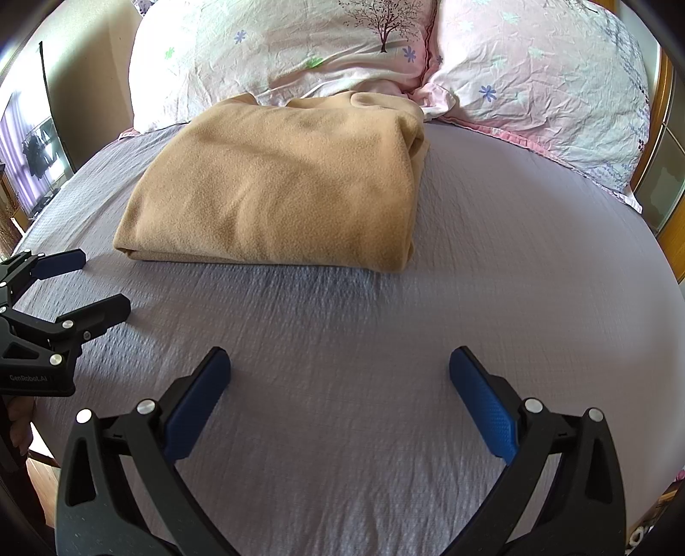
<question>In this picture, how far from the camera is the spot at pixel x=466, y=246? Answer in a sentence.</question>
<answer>Seen from the camera, the spot at pixel x=466, y=246 lies at a depth of 15.6 cm.</answer>
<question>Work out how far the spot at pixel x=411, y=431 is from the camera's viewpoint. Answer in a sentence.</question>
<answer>As far as I can tell, the spot at pixel x=411, y=431 is 9.3 cm from the camera.</answer>
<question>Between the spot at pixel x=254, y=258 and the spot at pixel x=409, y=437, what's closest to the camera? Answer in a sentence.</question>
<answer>Looking at the spot at pixel x=254, y=258 and the spot at pixel x=409, y=437, the camera sits closer to the spot at pixel x=409, y=437.</answer>
